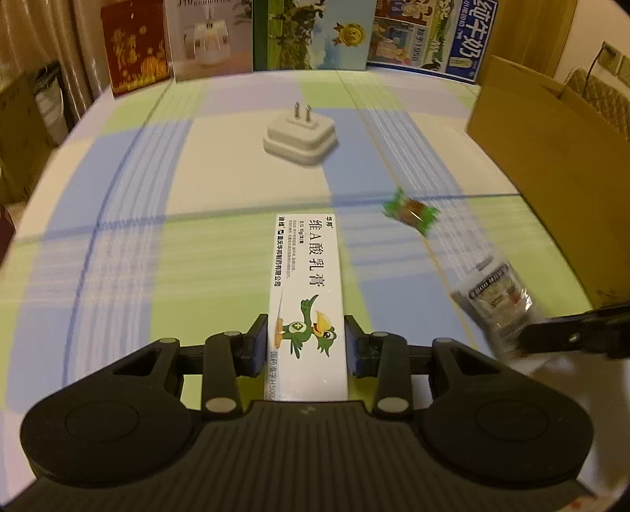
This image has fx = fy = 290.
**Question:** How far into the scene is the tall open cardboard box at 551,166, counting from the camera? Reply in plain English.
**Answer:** I'd say 22.6 centimetres.

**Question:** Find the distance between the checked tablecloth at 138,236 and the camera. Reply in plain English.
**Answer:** 21.6 centimetres or so.

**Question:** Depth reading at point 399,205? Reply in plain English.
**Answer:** Roughly 24.1 centimetres.

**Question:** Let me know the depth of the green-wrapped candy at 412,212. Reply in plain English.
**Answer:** The camera is 23.6 centimetres from the green-wrapped candy at 412,212.

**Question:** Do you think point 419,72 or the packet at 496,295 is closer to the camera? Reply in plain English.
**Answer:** Pretty sure it's the packet at 496,295.

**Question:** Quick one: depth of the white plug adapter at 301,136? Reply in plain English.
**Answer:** The depth is 26.0 centimetres.

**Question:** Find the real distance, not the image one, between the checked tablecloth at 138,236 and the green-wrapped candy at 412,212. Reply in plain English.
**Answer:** 23.0 centimetres

